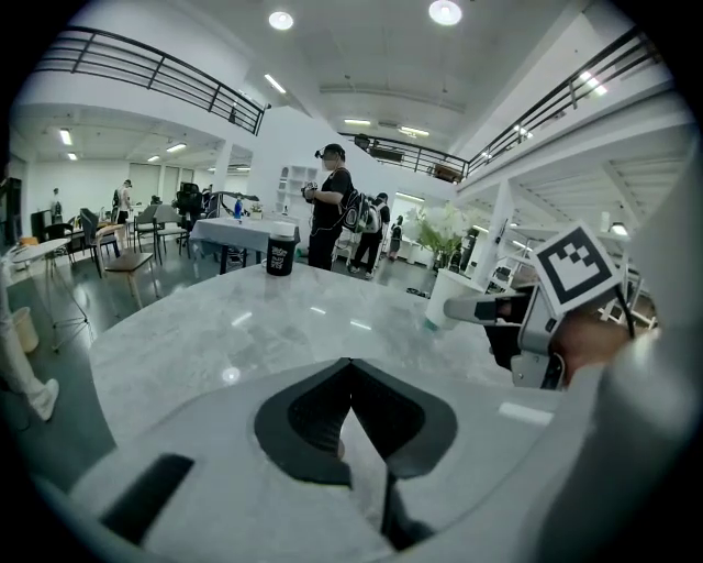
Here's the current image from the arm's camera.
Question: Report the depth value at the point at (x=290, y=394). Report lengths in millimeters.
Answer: 61

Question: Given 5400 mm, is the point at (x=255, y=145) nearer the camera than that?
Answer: Yes.

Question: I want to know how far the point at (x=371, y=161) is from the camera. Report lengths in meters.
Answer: 3.216

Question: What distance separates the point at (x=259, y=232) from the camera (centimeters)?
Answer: 105.7

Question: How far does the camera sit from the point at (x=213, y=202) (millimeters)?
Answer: 2590

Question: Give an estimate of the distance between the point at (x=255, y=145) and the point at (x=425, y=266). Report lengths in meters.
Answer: 6.208

